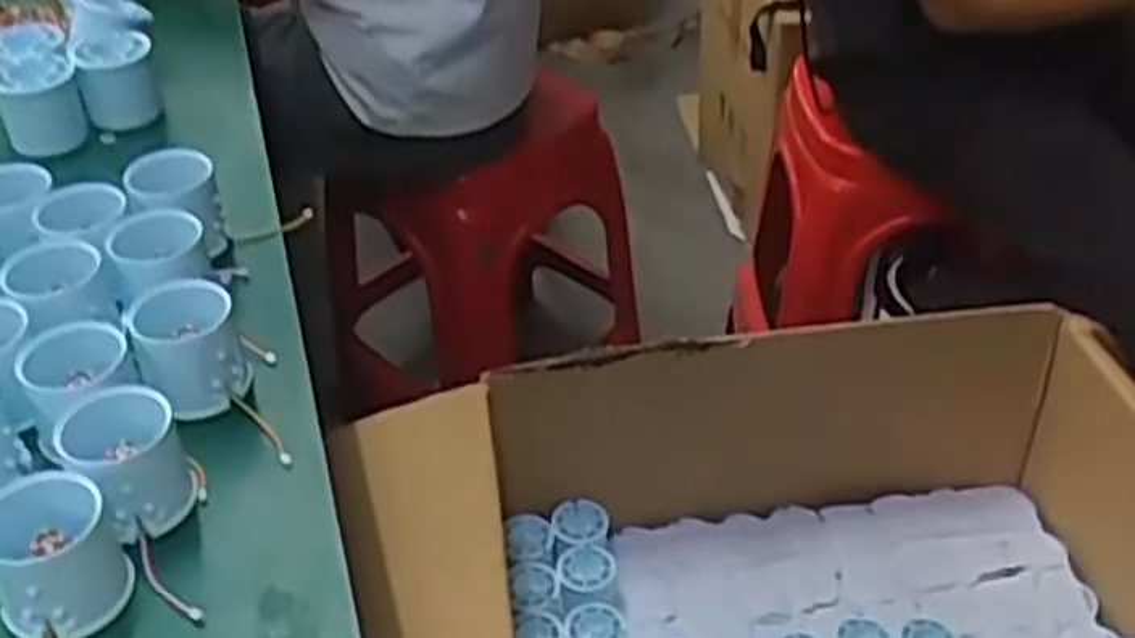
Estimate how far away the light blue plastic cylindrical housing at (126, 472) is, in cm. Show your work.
Edge pixels: (88, 395), (179, 525)
Actual size ≈ 7.4 cm
Apparent size = √((179 − 88)² + (525 − 395)²) = 159 px
Focal length ≈ 1190 px
Distance from the camera = focal length × actual size ÷ apparent size = 1190 × 7.4 ÷ 159 = 55.4 cm
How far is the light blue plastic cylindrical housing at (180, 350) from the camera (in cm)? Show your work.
Edge pixels: (167, 281), (212, 417)
Actual size ≈ 7.4 cm
Apparent size = √((212 − 167)² + (417 − 281)²) = 143 px
Distance from the camera = focal length × actual size ÷ apparent size = 1190 × 7.4 ÷ 143 = 61.6 cm
